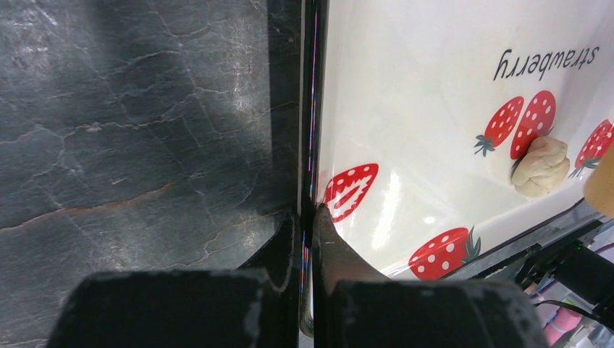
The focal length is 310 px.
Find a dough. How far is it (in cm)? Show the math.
Pixel: (542, 170)
Edges: (526, 195), (560, 140)
Apparent span = sqrt((560 - 526)^2 + (195 - 140)^2) = 65 px
True span: about 4.9 cm
Distance = focal length * true span / apparent span = 310 * 4.9 / 65 = 23.4 cm
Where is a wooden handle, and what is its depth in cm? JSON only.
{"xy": [599, 183], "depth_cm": 21.8}
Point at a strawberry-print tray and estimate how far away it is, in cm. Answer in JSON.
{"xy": [461, 79], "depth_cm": 16.1}
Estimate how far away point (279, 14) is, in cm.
10.3
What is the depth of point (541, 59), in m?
0.187
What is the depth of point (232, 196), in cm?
13.0
